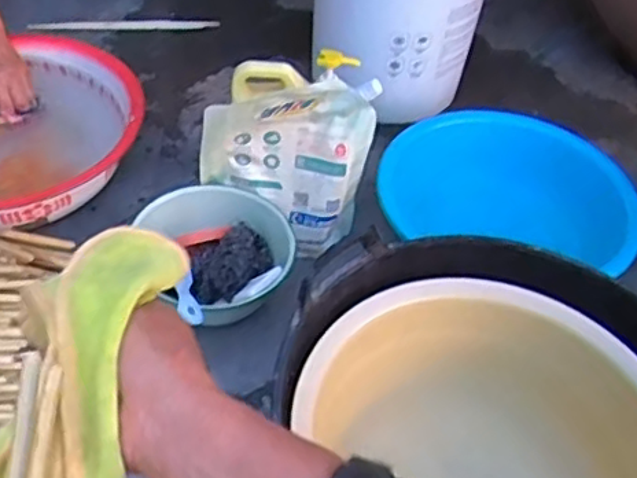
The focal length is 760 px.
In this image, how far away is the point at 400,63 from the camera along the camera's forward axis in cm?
111.6

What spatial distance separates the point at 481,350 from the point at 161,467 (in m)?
0.527

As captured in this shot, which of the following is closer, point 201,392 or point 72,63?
point 201,392

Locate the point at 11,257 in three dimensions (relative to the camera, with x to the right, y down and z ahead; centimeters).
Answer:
(-36.6, 2.2, 89.9)

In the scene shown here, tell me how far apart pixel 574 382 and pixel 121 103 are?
0.709 metres

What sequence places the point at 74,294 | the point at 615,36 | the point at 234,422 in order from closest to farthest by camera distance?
the point at 234,422
the point at 74,294
the point at 615,36

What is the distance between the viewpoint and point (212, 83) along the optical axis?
1.257 metres

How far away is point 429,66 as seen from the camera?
112.4 centimetres

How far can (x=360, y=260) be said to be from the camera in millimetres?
788

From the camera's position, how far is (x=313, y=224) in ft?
3.207

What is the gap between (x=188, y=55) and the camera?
1363 mm

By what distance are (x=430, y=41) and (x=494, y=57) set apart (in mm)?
227

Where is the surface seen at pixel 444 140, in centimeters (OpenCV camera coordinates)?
(18.3, -14.4, 112.0)

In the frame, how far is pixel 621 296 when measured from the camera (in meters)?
0.781

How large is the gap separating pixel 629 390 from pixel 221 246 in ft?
1.522

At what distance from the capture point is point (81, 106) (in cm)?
110.5

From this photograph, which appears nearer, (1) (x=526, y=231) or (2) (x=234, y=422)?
(2) (x=234, y=422)

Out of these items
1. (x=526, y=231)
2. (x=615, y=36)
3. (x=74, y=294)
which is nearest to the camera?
(x=74, y=294)

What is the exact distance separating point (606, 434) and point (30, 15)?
1131 mm

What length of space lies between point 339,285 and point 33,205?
0.417 metres

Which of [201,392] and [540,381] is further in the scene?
[540,381]

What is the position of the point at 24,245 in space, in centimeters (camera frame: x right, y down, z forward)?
(-35.0, 0.8, 89.5)

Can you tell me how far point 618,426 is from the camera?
76.7 cm
